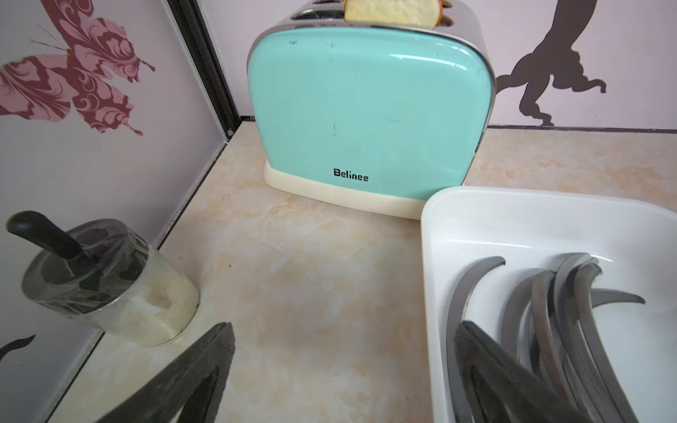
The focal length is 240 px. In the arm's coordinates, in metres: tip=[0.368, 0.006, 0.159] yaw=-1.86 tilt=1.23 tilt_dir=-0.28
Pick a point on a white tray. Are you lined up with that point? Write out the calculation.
White tray: at (523, 225)
Where the gripper would land if it went straight down: (347, 390)
Error right in the image ~ 0.193 m
Error up in the image ~ 0.128 m
Image right, in the arm's axes = (cos(yaw), sin(yaw)) = (cos(-1.86), sin(-1.86)) = (-0.285, -0.958)
Image up, in the arm's axes = (-sin(yaw), cos(yaw)) = (0.958, -0.285)
Move = error right * image right + error up * image up = 0.193 * (-0.285, -0.958) + 0.128 * (0.958, -0.285) = (0.068, -0.221) m
New position = tip + move = (0.368, 0.006) + (0.068, -0.221) = (0.436, -0.215) m
Distance to move = sqrt(0.068**2 + (-0.221)**2) = 0.231 m
Lined up (within 0.02 m)? 0.231 >= 0.02, so no
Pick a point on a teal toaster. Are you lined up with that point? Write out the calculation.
Teal toaster: at (372, 99)
Where the gripper would land if it went straight down: (347, 390)
Error right in the image ~ 0.029 m
Error up in the image ~ 0.178 m
Image right, in the arm's axes = (cos(yaw), sin(yaw)) = (cos(-1.86), sin(-1.86)) = (-0.285, -0.958)
Image up, in the arm's axes = (-sin(yaw), cos(yaw)) = (0.958, -0.285)
Move = error right * image right + error up * image up = 0.029 * (-0.285, -0.958) + 0.178 * (0.958, -0.285) = (0.162, -0.079) m
New position = tip + move = (0.368, 0.006) + (0.162, -0.079) = (0.530, -0.073) m
Distance to move = sqrt(0.162**2 + (-0.079)**2) = 0.180 m
Lined up (within 0.02 m)? 0.180 >= 0.02, so no
